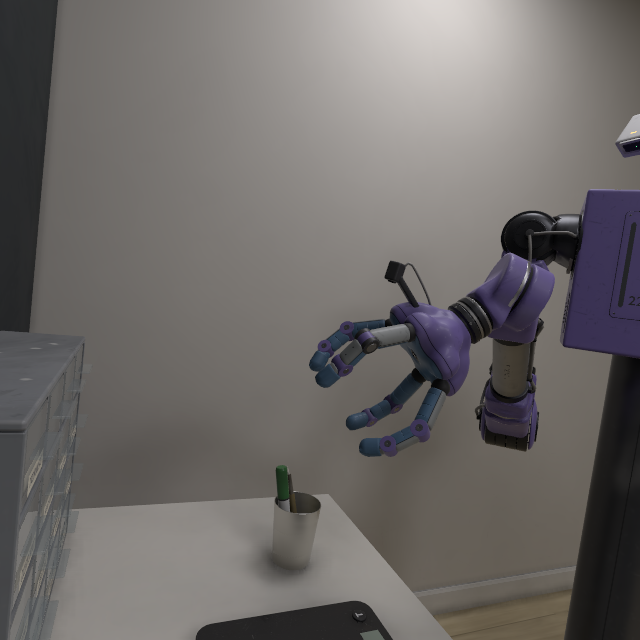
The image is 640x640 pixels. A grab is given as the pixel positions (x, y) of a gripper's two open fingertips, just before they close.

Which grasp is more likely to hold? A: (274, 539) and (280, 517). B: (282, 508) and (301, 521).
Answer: A

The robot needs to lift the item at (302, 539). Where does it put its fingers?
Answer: [[264, 527], [324, 533]]

